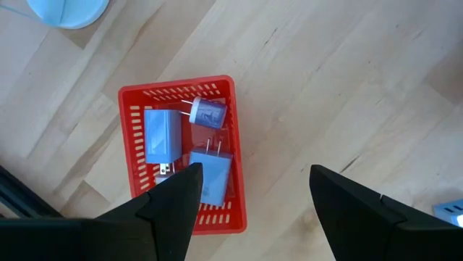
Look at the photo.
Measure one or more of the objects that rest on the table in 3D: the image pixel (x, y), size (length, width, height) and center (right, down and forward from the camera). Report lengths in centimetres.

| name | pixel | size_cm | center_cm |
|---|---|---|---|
| blue box | [163, 127] | [5.3, 2.9, 5.2] | [-7.0, 0.4, 25.8] |

